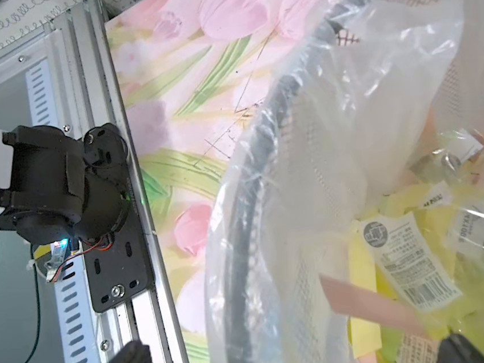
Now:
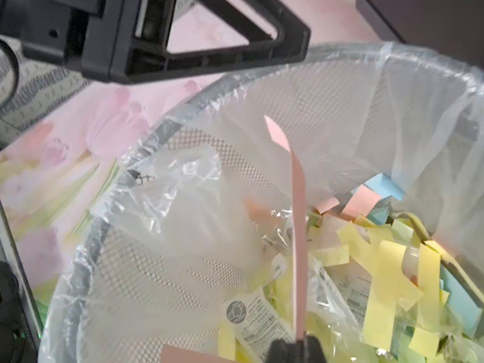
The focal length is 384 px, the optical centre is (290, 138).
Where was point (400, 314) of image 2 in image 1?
out of view
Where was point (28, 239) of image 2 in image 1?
[137, 109]
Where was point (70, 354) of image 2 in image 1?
[246, 241]
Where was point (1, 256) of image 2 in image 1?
[112, 119]
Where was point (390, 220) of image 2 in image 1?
out of view
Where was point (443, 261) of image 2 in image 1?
out of view
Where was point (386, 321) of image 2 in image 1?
out of view
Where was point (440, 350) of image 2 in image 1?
out of view
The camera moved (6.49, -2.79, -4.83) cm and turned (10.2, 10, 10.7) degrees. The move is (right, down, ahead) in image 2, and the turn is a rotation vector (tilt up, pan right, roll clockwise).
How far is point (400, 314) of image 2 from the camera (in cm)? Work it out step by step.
In image 1: out of view, so can't triangulate
Depth by eye: about 26.6 cm
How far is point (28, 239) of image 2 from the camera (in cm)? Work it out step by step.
In image 1: (137, 109)
Lens distortion: small, but non-square pixels can throw off triangulation
Depth by eye: about 49.4 cm
